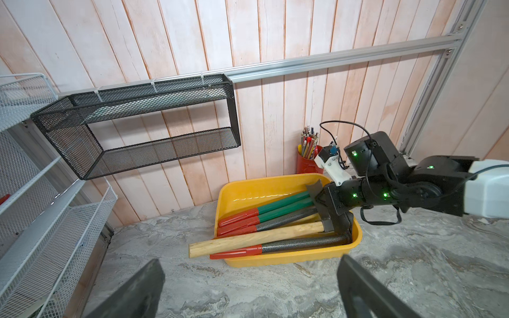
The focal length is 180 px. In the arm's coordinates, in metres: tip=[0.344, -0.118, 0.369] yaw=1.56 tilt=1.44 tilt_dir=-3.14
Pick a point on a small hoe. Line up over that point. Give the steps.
Small hoe: at (256, 236)
Going straight down, the gripper lands: below the picture
Offset right in the picture ≈ -0.012 m
Offset up in the picture ≈ 0.196 m
Picture right, in the arm's axes = (cos(yaw), sin(yaw)) = (cos(1.56), sin(1.56)) = (0.011, 1.000)
Picture up, in the arm's axes = (-sin(yaw), cos(yaw)) = (-1.000, 0.011)
Move = offset right * picture right + offset up * picture up = -0.012 * (0.011, 1.000) + 0.196 * (-1.000, 0.011) = (-0.196, -0.010) m
Target = tip + move = (0.344, -0.118) + (-0.196, -0.010) = (0.148, -0.128) m
Distance to move = sqrt((-0.196)^2 + (-0.010)^2) = 0.196 m
Lined up already (within 0.02 m)? 0.196 >= 0.02, so no
